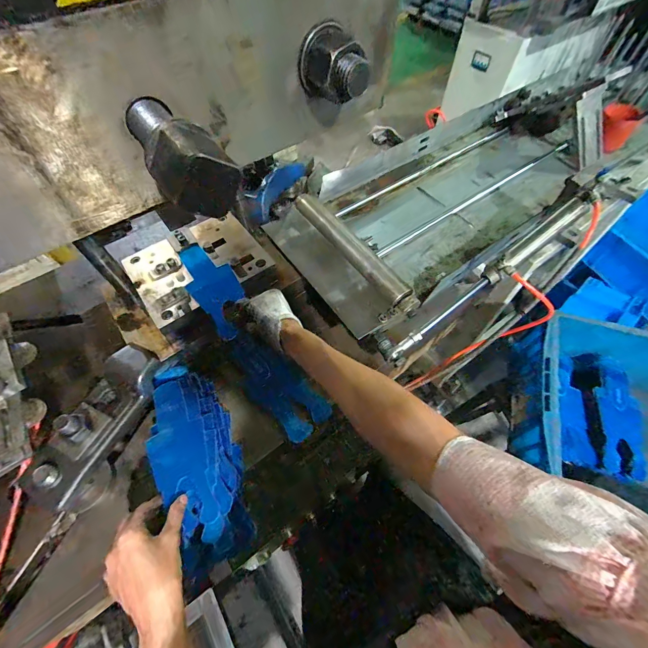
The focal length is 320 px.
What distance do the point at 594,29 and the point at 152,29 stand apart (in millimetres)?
2063

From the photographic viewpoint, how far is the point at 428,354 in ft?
3.78

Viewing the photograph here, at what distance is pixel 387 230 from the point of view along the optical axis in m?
0.62

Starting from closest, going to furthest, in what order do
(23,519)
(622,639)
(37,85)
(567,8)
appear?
(37,85) → (622,639) → (23,519) → (567,8)

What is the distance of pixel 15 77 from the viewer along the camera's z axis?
143 millimetres

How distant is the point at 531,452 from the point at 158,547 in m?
0.57

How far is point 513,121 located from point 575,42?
4.106 feet

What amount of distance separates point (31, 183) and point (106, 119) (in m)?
0.06

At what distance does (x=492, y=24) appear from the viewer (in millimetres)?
1260

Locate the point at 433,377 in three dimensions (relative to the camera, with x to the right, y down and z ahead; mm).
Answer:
(395, 186, 1173)

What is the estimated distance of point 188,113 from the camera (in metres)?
0.19

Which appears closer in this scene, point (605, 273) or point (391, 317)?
point (391, 317)

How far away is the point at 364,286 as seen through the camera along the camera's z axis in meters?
0.52

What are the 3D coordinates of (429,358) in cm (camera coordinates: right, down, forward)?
(37.6, 11.8, 115.8)

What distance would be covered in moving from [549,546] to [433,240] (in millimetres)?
512

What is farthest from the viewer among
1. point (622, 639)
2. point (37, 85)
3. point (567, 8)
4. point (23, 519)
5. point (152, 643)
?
point (567, 8)

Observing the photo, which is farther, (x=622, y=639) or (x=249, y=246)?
(x=249, y=246)

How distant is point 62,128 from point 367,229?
0.52m

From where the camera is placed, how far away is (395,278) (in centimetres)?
54.0

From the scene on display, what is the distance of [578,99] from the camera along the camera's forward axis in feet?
2.14

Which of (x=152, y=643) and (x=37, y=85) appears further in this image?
(x=152, y=643)

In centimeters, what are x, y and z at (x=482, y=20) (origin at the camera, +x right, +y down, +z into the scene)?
(65.5, -126.0, 127.3)

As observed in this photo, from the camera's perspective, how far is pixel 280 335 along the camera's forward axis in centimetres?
39.0
